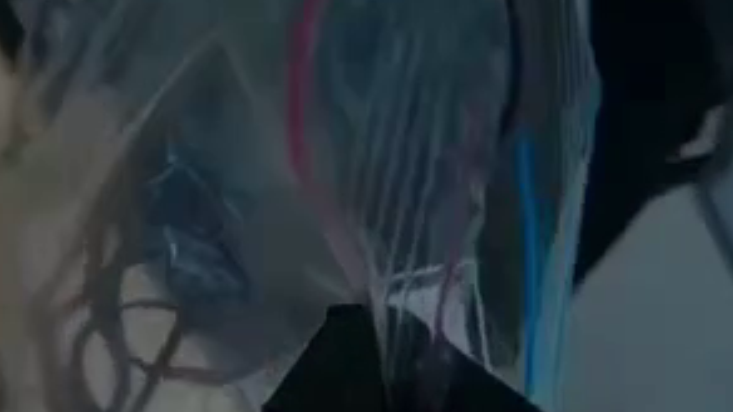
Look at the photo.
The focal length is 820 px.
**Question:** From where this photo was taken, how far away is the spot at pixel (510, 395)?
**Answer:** I'd say 80 mm.

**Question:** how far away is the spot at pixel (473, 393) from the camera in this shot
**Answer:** I'd say 80 mm.

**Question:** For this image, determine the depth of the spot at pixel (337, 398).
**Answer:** Roughly 78 mm.

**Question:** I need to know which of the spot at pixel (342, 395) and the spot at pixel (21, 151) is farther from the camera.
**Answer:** Looks like the spot at pixel (21, 151).

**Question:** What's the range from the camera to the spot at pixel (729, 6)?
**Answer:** 653 mm.

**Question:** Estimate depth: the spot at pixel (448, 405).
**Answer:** Looks like 77 mm.

